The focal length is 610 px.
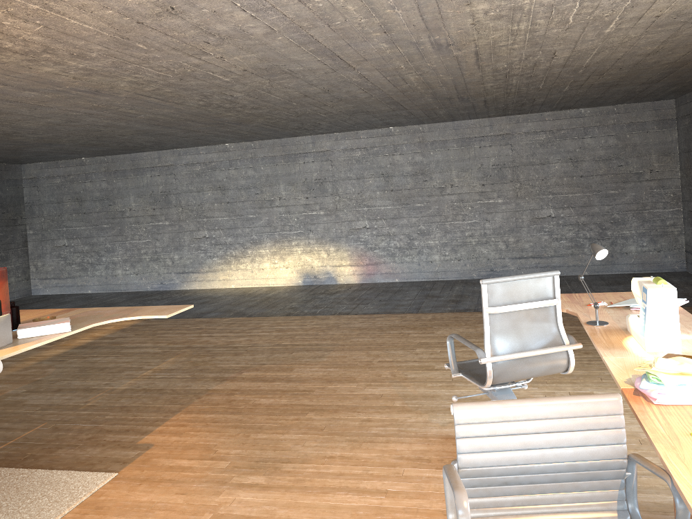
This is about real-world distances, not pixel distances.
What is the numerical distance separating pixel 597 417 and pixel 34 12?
3.09 m

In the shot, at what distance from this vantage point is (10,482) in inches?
140

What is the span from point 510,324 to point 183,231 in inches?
356

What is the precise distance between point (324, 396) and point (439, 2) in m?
2.86

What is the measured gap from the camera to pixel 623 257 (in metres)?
9.47

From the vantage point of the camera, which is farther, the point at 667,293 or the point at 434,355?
the point at 434,355

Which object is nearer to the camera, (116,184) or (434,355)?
(434,355)

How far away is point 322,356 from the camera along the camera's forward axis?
18.9ft

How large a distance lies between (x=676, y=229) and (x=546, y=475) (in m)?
8.70

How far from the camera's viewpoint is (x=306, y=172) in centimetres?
1053

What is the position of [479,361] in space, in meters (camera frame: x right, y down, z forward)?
(0.65, 0.49, 3.02)

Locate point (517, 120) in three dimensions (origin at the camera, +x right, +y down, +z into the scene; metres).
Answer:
(2.73, -2.21, 9.58)

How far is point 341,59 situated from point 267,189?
631 cm

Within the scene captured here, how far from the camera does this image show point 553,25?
4.03m

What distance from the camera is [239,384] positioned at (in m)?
5.08

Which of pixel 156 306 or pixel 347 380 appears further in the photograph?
pixel 347 380

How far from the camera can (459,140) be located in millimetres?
9836

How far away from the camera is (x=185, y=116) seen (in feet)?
23.0

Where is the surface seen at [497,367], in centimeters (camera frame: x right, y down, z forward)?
(74, 52, 306)

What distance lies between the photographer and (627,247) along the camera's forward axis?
9436 mm

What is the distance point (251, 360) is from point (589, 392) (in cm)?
294

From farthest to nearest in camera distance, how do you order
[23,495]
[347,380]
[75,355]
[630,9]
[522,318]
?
[75,355] → [347,380] → [630,9] → [23,495] → [522,318]

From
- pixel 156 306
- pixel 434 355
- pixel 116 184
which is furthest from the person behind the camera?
pixel 116 184
